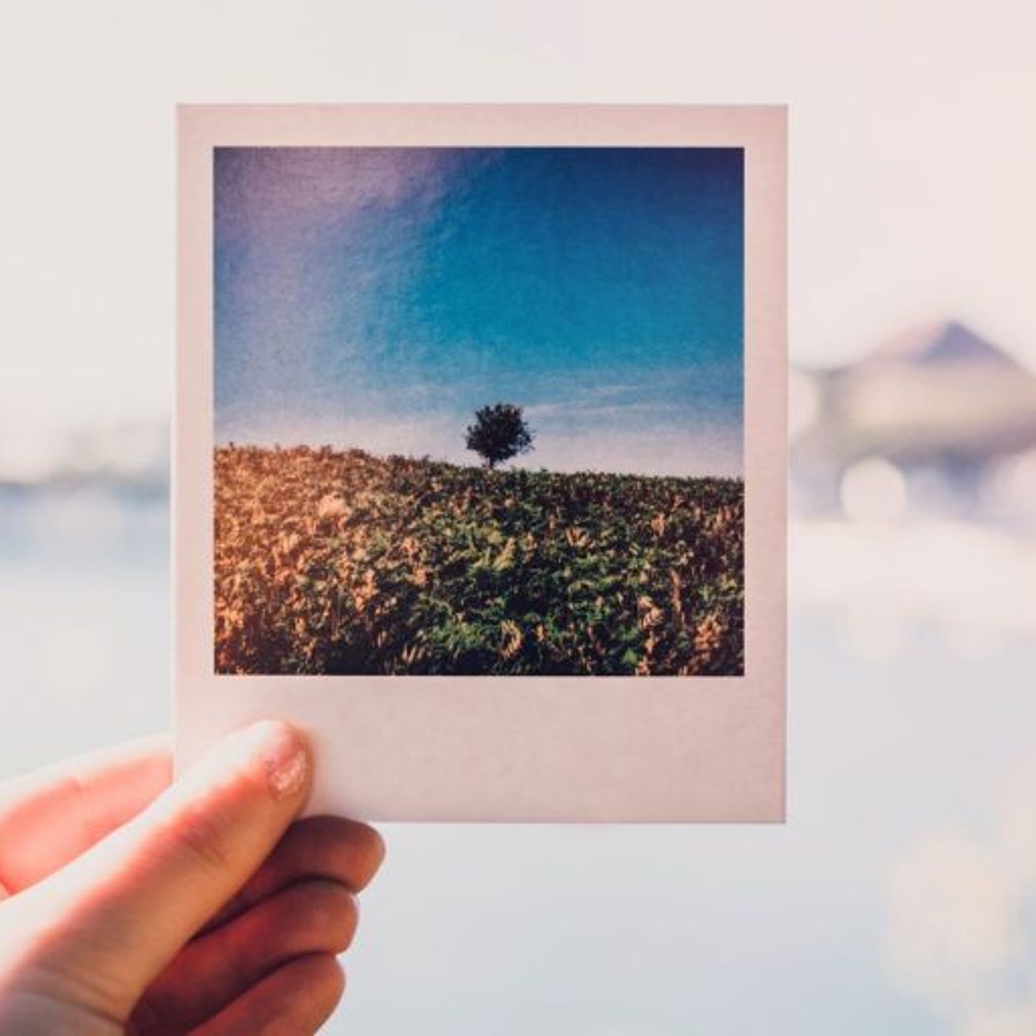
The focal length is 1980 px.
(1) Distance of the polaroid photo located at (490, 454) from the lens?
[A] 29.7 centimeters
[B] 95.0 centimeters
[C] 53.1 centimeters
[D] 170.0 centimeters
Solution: A
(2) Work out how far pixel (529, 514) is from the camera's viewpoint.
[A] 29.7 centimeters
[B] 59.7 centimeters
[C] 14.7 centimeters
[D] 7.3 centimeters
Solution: A
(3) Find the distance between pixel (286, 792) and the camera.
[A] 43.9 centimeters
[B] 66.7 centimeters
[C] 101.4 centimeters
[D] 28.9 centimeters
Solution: D
